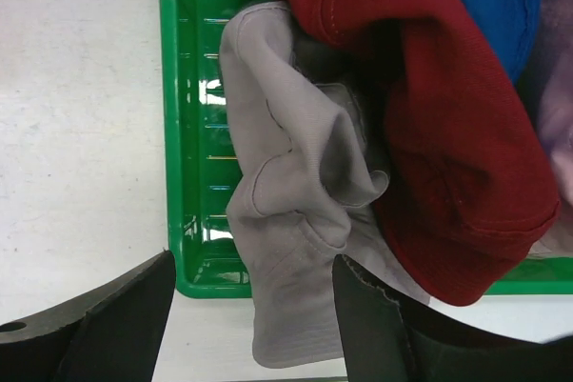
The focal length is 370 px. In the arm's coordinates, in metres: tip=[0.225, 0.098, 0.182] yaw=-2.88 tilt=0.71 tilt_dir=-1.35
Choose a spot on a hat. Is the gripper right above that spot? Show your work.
Hat: pixel (465, 206)
Going straight down, the gripper lands at: (253, 241)
Gap right in the image ~ 0.088 m
Gap up in the image ~ 0.023 m
Image right, in the arm's axes = (cos(yaw), sin(yaw)) = (cos(-2.88), sin(-2.88)) = (-0.966, -0.259)
Image up, in the arm's axes = (-sin(yaw), cos(yaw)) = (0.259, -0.966)
Move = gap right * image right + gap up * image up = 0.088 * (-0.966, -0.259) + 0.023 * (0.259, -0.966) = (-0.079, -0.045) m
Target = tip + move = (0.225, 0.098) + (-0.079, -0.045) = (0.146, 0.053) m
Length of the move = sqrt((-0.079)**2 + (-0.045)**2) = 0.091 m
Lined up (within 0.02 m)? 0.091 >= 0.02, so no
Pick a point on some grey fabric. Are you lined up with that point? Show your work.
Grey fabric: pixel (303, 149)
Going straight down, the gripper lands at: (253, 241)
Gap right in the image ~ 0.019 m
Gap up in the image ~ 0.046 m
Image right, in the arm's axes = (cos(yaw), sin(yaw)) = (cos(-2.88), sin(-2.88)) = (-0.966, -0.259)
Image up, in the arm's axes = (-sin(yaw), cos(yaw)) = (0.259, -0.966)
Move = gap right * image right + gap up * image up = 0.019 * (-0.966, -0.259) + 0.046 * (0.259, -0.966) = (-0.006, -0.049) m
Target = tip + move = (0.225, 0.098) + (-0.006, -0.049) = (0.219, 0.049) m
Length of the move = sqrt((-0.006)**2 + (-0.049)**2) = 0.049 m
Lined up (within 0.02 m)? 0.049 >= 0.02, so no
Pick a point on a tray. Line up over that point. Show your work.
Tray: pixel (204, 173)
Going straight down, the gripper lands at: (253, 241)
Gap right in the image ~ -0.041 m
Gap up in the image ~ 0.028 m
Image right, in the arm's axes = (cos(yaw), sin(yaw)) = (cos(-2.88), sin(-2.88)) = (-0.966, -0.259)
Image up, in the arm's axes = (-sin(yaw), cos(yaw)) = (0.259, -0.966)
Move = gap right * image right + gap up * image up = -0.041 * (-0.966, -0.259) + 0.028 * (0.259, -0.966) = (0.047, -0.016) m
Target = tip + move = (0.225, 0.098) + (0.047, -0.016) = (0.272, 0.082) m
Length of the move = sqrt(0.047**2 + (-0.016)**2) = 0.050 m
Lined up before moving (within 0.02 m)? 0.050 >= 0.02, so no
